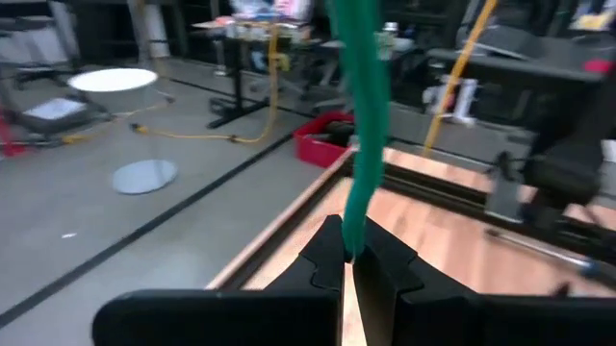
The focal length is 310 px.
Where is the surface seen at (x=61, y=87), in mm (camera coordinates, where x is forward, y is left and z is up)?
(3207, 2603, 920)

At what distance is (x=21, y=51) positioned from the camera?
330.8 cm

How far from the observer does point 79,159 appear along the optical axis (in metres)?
2.18

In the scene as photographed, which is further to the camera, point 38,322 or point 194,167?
point 194,167

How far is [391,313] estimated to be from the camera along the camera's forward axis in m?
0.06

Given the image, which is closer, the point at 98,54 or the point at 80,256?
the point at 80,256

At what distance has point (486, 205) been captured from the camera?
0.58 metres

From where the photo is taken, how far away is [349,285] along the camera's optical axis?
0.09 metres

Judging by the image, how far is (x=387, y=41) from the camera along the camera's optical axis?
5.726ft

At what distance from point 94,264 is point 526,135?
3.53 metres

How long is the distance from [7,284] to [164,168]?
987 millimetres

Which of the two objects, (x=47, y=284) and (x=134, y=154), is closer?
(x=47, y=284)

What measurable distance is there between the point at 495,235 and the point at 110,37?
4.68m

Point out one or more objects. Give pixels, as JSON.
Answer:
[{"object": "strand", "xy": [366, 114]}, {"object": "cord", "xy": [351, 239]}]

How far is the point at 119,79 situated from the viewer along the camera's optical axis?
5.502 ft

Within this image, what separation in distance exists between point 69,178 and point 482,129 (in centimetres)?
344.0

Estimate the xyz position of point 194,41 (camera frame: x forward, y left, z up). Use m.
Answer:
(4.433, 1.662, 1.927)

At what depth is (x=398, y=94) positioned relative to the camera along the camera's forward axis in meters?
3.60
